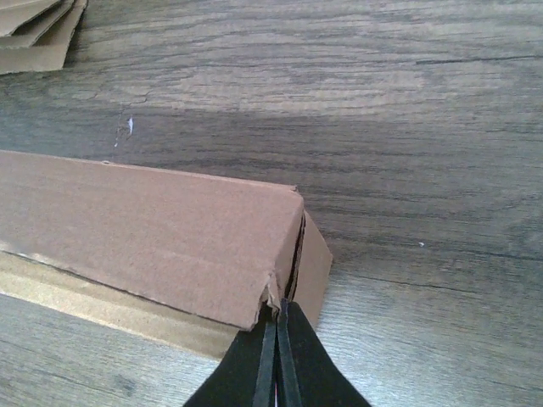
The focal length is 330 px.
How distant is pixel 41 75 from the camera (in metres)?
0.262

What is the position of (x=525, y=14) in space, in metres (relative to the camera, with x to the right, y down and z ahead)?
(0.135, -0.100, 0.174)

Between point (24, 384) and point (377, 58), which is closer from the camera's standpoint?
point (377, 58)

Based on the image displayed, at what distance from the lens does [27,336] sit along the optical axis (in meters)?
0.238

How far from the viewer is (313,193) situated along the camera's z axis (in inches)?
7.63

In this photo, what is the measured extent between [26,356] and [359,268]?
0.243 meters

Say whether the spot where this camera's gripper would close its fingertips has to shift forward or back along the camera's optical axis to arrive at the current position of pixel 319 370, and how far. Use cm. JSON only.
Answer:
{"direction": "back", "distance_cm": 3.7}

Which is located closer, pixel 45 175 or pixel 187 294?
pixel 187 294

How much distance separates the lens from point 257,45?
214mm

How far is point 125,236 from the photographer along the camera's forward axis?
0.096 metres

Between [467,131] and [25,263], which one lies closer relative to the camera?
[25,263]

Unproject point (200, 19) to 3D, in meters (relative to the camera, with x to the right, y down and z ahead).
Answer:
(-0.048, -0.127, 0.228)

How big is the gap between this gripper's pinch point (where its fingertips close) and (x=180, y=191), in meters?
0.052

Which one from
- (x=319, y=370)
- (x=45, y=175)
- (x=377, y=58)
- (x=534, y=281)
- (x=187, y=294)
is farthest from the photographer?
(x=377, y=58)

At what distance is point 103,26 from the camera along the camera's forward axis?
25.0cm

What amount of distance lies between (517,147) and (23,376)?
34.7cm

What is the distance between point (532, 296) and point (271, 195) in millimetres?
147

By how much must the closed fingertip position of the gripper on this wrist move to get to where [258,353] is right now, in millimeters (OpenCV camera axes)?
(-4, -4, -29)

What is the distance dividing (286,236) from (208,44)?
0.182 metres

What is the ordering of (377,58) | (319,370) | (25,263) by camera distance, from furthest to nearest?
(377,58) → (25,263) → (319,370)

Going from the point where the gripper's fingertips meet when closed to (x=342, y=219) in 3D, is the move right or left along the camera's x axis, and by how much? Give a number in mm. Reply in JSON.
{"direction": "right", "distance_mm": 40}

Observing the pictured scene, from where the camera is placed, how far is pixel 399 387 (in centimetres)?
17.1

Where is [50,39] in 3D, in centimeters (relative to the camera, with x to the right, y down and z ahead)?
(-16.3, -12.2, 24.3)

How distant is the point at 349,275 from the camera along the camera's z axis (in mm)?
184

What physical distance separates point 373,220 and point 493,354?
3.41 inches

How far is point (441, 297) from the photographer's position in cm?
17.0

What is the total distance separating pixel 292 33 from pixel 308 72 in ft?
0.096
